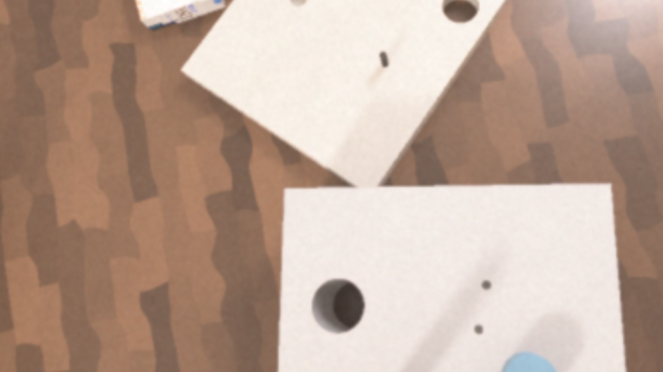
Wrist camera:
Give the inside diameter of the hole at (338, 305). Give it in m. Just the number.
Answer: 0.029
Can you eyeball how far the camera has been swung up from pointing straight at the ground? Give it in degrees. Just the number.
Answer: 14
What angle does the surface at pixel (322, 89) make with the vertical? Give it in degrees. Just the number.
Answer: 90
